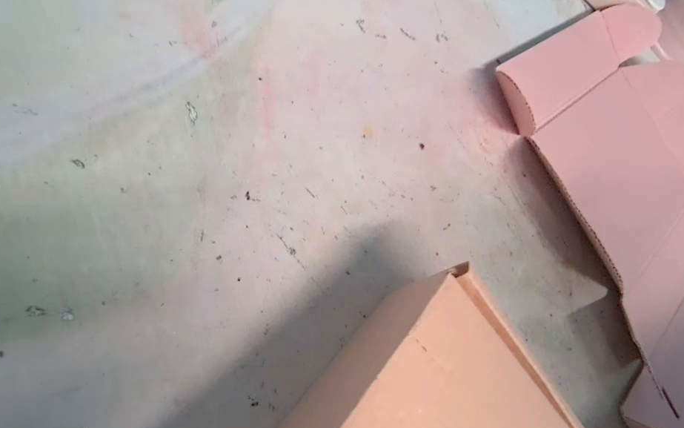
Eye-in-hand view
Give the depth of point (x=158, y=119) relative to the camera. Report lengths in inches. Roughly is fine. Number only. 7
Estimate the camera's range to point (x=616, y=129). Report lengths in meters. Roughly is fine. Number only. 0.38
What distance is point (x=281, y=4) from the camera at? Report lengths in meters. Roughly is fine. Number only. 0.24
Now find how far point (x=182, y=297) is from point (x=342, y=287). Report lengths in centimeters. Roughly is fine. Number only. 7
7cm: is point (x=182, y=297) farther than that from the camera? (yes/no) Yes
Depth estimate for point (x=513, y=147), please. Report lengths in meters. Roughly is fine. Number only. 0.30
